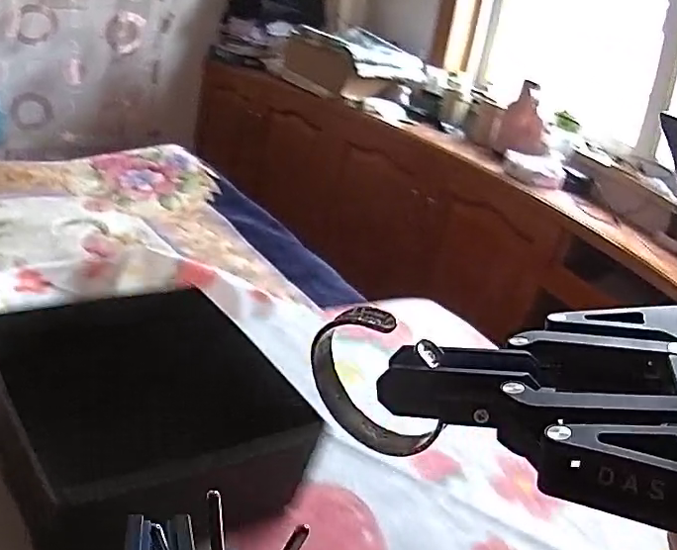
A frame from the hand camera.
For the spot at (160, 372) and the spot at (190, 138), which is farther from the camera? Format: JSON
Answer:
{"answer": "spot at (190, 138)"}
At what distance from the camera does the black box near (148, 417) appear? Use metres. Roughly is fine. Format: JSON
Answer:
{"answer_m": 0.3}
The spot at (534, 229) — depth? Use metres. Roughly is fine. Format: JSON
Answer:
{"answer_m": 1.4}
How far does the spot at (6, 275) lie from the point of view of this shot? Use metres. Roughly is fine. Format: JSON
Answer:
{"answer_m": 0.9}
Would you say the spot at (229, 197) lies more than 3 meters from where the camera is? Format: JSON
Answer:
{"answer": false}
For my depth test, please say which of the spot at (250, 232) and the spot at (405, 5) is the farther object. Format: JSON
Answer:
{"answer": "spot at (405, 5)"}
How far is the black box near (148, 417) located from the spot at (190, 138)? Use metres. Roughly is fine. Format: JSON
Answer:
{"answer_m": 2.2}
